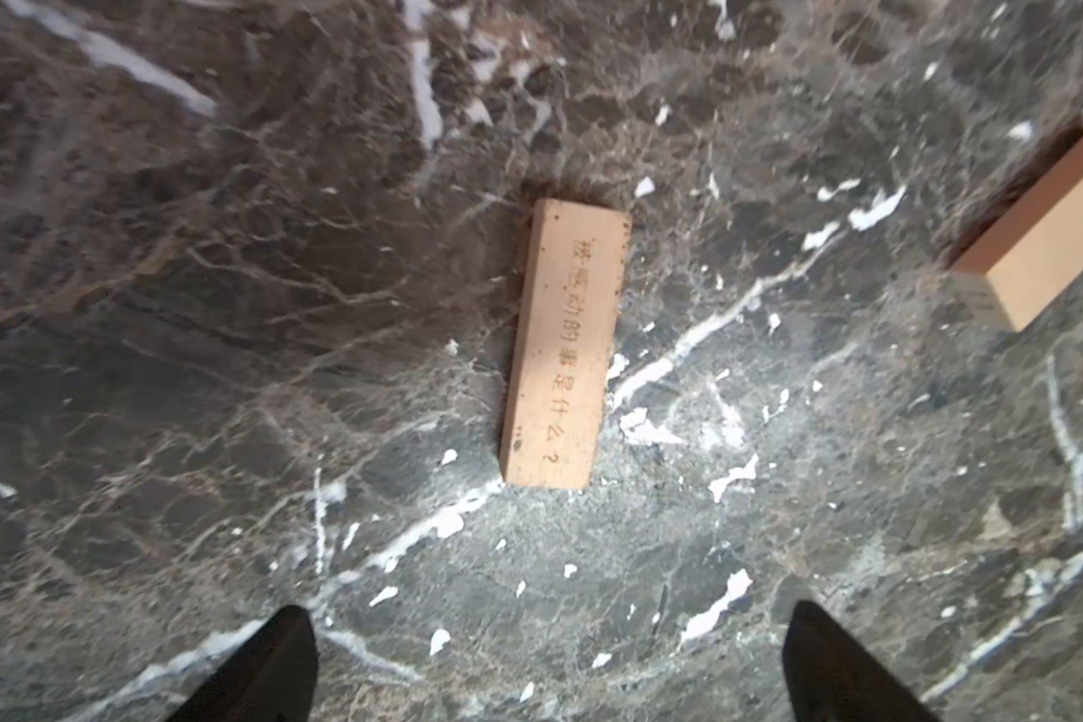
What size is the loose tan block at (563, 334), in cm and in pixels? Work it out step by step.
Physical size ≈ 7.6 cm
Opposite edges: (543, 487), (581, 201)
Size in pixels = √((581 - 543)² + (487 - 201)²) = 289 px
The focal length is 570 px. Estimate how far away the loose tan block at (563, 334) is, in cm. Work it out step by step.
Distance from the camera = focal length · physical size / size in pixels = 570 · 7.6 / 289 = 15.0 cm
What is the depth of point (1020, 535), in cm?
21.6
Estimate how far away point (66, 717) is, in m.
0.16
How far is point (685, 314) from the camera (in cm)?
17.7
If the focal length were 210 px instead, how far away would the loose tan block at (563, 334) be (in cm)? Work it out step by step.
Distance from the camera = focal length · physical size / size in pixels = 210 · 7.6 / 289 = 5.5 cm
